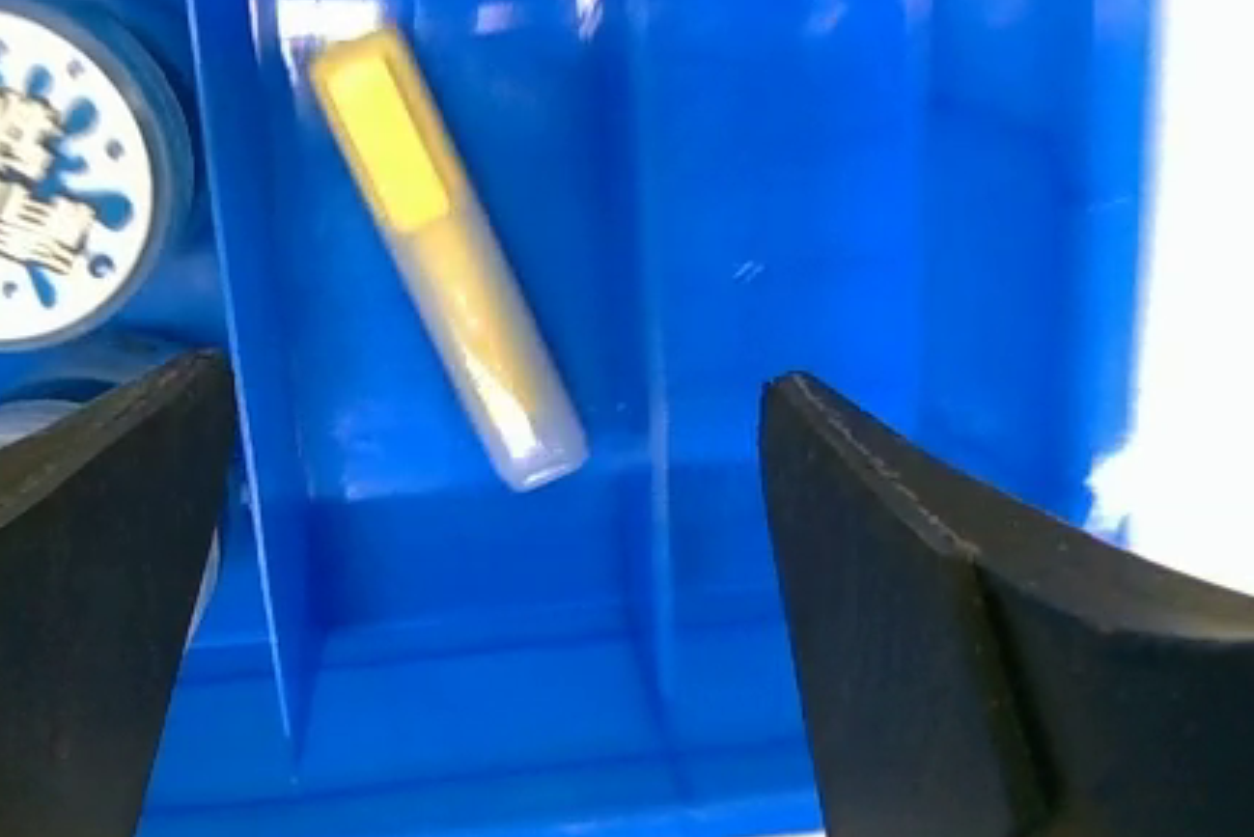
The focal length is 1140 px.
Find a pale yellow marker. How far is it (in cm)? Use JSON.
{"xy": [377, 102], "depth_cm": 25.4}
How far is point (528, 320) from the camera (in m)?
0.28
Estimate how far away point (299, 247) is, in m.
0.28
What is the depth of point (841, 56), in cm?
27.9
